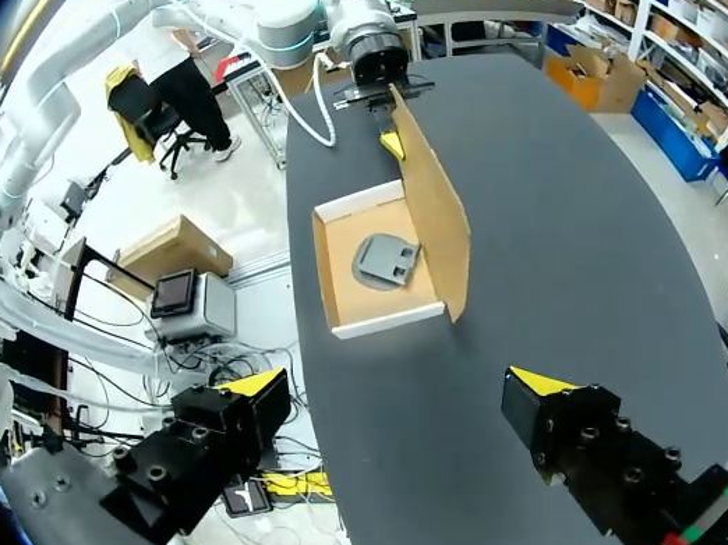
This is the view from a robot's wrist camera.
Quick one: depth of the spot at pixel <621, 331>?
The spot at pixel <621, 331> sits about 28.6 centimeters away.
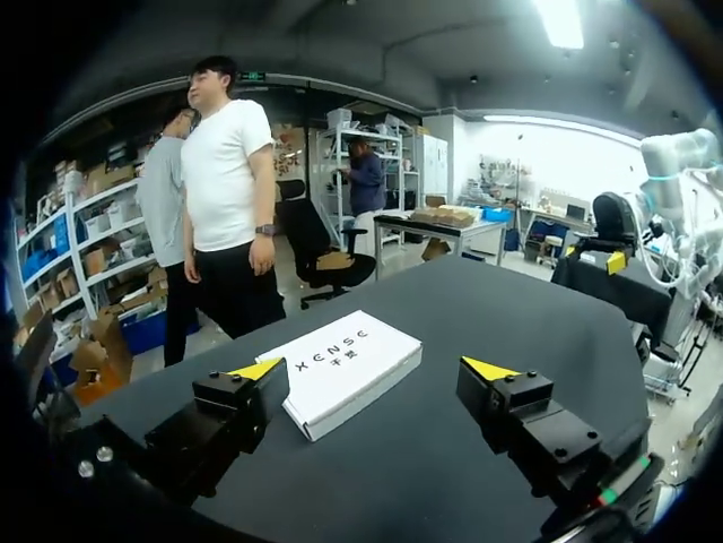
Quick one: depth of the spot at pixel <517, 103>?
The spot at pixel <517, 103> sits about 269.4 centimeters away.
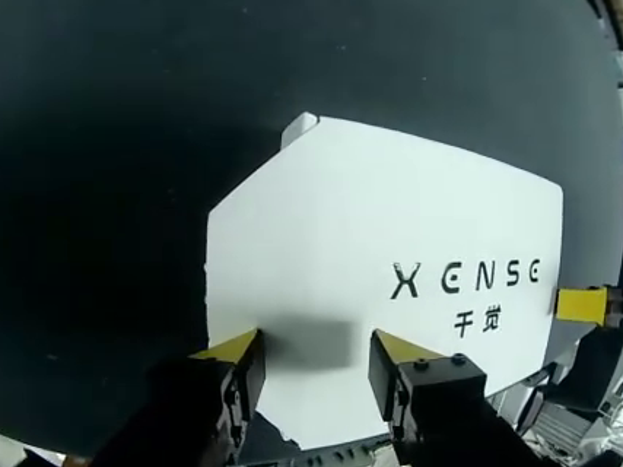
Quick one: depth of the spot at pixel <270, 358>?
The spot at pixel <270, 358> sits about 11.8 centimeters away.
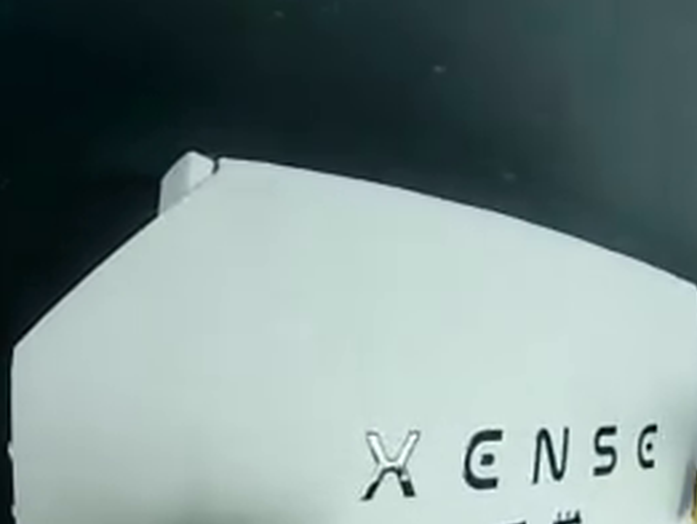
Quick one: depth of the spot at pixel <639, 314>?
The spot at pixel <639, 314> sits about 18.3 centimeters away.
